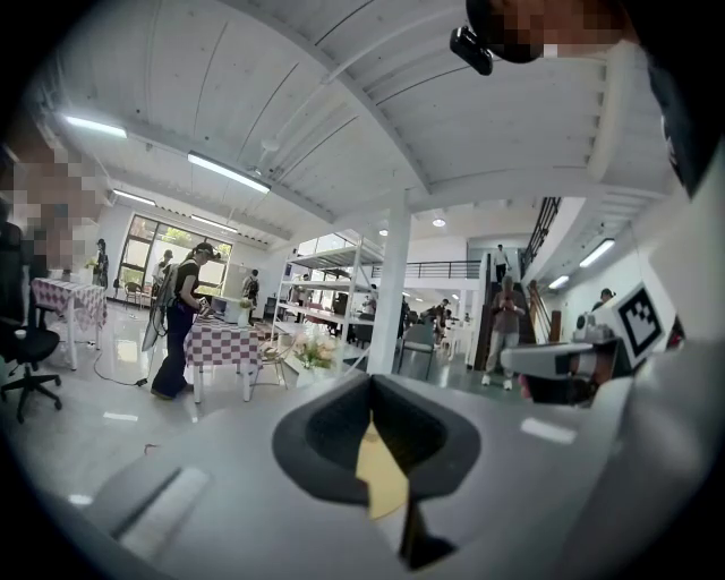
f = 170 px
Tell me how far into the scene the surface at (x=455, y=360) sits, measured from the camera. Measure in m. Roughly is fine.
3.4
Tell me how far into the scene the surface at (x=221, y=344) sits, measured from the camera. Measure in m. Roughly is fine.
1.2
Tell me how far into the scene the surface at (x=346, y=203) sits, measured from the camera. Measure in m. Roughly is fine.
2.8
Tell me how far into the scene the surface at (x=488, y=383) sits, measured from the camera. Measure in m. Roughly is fine.
2.1
Tell me how far into the scene the surface at (x=409, y=204) sits, measured from the camera. Measure in m. Roughly is fine.
2.1
Tell me how far into the scene the surface at (x=359, y=165) sits, measured from the camera. Measure in m. Roughly is fine.
1.9
